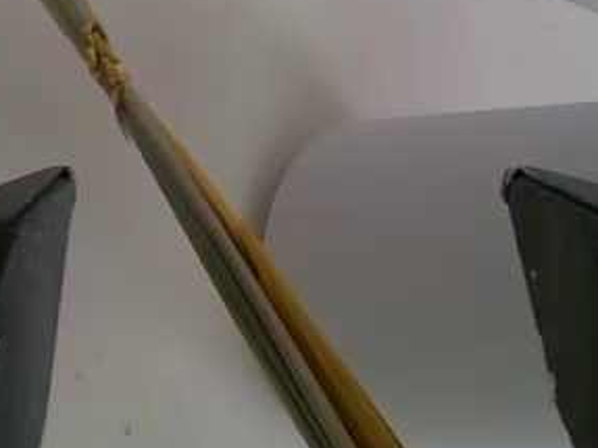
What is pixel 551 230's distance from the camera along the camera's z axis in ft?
0.317

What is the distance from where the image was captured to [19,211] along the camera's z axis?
0.077m

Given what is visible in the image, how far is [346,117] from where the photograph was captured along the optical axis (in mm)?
230

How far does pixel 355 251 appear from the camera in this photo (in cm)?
17.6

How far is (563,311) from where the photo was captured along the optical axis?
95 mm

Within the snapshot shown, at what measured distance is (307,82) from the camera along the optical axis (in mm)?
222

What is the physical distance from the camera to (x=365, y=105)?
239 mm

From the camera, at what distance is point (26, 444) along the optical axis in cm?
7.8
